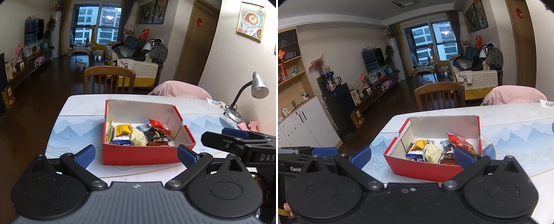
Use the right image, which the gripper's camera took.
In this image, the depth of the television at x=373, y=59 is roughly 11.7 ft.
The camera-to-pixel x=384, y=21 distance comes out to 12.3 ft.
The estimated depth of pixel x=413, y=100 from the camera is 9.4 ft.
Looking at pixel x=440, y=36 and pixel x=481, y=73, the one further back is pixel x=440, y=36.
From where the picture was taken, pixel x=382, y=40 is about 13.2 ft away.
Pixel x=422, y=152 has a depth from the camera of 1.4 ft.
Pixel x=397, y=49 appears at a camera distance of 14.2 ft.
